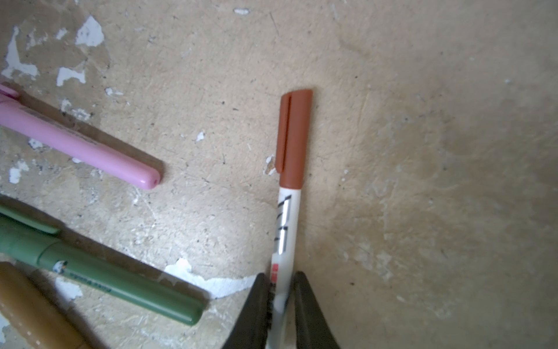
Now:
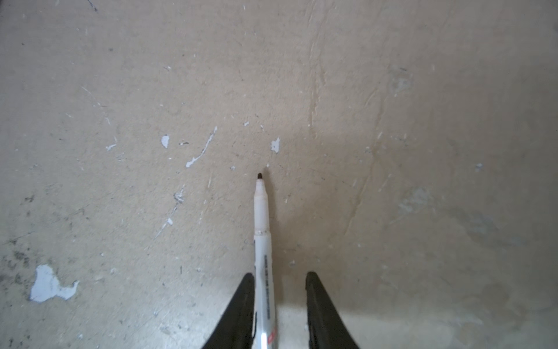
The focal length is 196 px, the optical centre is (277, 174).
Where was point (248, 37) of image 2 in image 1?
out of view
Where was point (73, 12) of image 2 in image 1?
out of view
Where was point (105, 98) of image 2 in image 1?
out of view
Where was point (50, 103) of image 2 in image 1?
out of view
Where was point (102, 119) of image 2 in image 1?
out of view
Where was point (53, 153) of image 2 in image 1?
out of view
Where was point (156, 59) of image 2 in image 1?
out of view
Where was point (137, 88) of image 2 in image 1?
out of view
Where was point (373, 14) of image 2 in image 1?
out of view
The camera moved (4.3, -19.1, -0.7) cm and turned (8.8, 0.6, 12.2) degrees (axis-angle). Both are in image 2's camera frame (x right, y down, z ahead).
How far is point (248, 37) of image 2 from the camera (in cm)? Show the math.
Same point in image 1: out of view, so can't triangulate
Estimated depth ≈ 13.1 cm
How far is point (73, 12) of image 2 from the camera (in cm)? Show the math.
Same point in image 1: out of view, so can't triangulate
Estimated depth ≈ 14.0 cm
